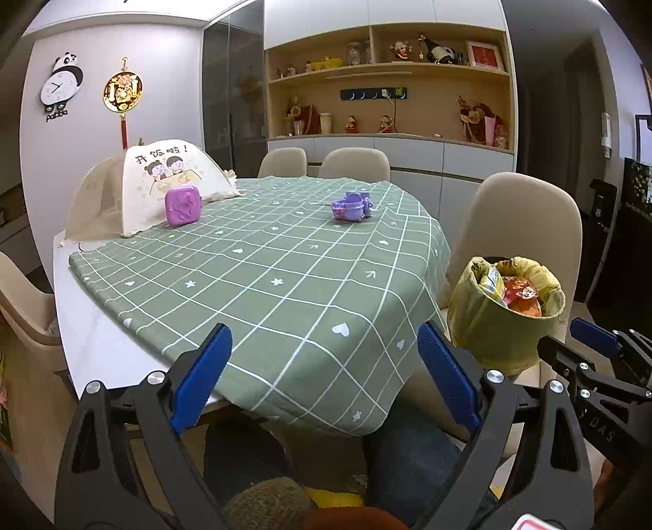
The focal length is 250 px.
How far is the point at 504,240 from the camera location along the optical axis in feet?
1.946

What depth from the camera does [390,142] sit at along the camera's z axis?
1.318 meters

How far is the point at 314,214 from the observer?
0.512 metres

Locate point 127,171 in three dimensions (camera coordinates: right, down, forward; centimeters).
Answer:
(-52.2, -23.5, 48.4)

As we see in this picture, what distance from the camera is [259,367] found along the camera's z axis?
0.171 m

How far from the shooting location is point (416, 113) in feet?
4.501

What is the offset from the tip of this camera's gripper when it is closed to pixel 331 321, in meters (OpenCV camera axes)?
(0.007, 0.019, 0.088)

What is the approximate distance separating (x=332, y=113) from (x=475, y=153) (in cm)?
108.4

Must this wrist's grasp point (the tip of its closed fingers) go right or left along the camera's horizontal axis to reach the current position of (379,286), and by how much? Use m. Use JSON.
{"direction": "right", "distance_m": 0.062}

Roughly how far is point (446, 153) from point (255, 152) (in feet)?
4.690

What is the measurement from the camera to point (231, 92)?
1.683m

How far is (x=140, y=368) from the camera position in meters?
0.157

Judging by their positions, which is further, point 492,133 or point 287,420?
point 492,133

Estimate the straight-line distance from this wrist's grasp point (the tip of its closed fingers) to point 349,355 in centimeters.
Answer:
9.6

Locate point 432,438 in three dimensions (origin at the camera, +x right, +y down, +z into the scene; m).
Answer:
(0.171, 0.282, 0.293)

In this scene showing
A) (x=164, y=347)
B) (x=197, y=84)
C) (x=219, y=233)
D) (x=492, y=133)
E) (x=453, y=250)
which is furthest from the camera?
(x=197, y=84)

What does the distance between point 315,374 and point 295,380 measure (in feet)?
0.061

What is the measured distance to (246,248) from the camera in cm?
36.4

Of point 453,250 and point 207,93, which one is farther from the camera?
point 207,93

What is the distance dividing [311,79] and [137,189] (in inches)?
61.23

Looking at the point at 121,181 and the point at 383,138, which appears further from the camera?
the point at 383,138

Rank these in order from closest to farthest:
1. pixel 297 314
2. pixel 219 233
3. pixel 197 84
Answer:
pixel 297 314 → pixel 219 233 → pixel 197 84

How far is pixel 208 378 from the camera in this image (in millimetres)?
84

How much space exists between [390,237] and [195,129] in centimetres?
236.5

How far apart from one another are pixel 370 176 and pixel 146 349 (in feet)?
3.828

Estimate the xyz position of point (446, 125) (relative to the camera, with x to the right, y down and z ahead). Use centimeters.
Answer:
(79.8, -86.9, 130.8)

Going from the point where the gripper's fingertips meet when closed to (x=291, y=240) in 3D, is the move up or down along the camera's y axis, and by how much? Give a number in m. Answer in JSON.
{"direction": "up", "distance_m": 0.066}
